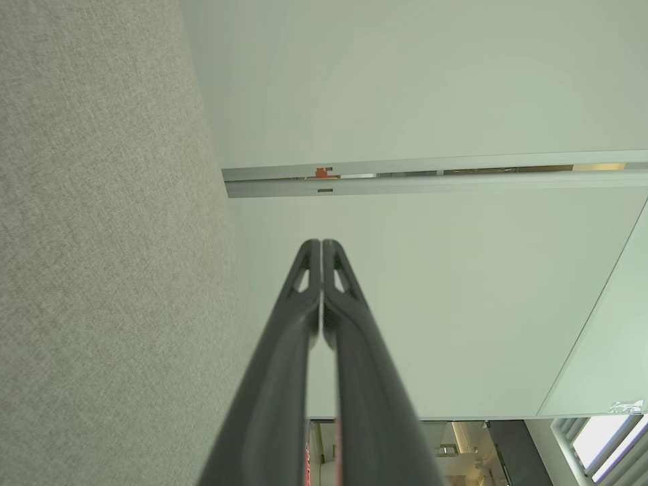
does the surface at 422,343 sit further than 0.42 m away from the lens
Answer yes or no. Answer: Yes.
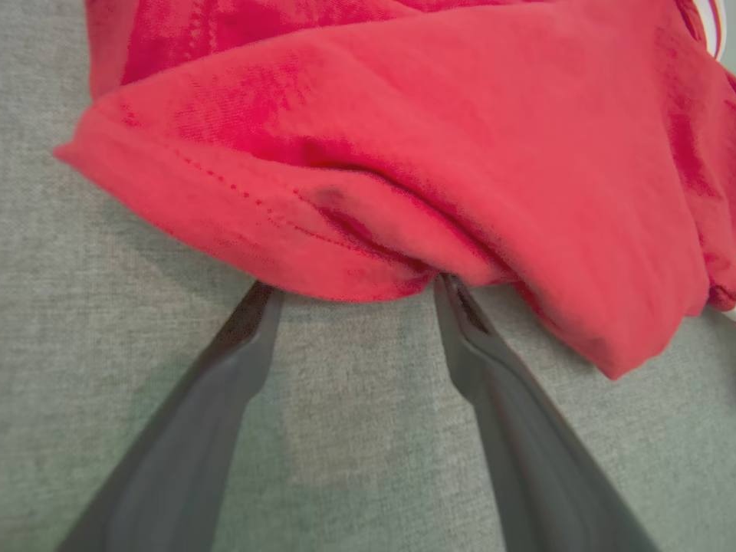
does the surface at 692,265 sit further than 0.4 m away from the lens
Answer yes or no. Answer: No.
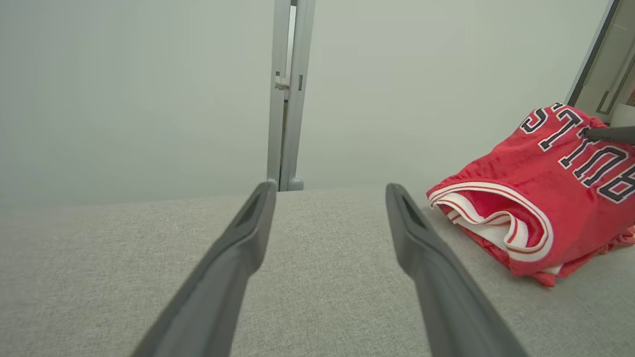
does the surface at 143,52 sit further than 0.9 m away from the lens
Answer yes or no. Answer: No.
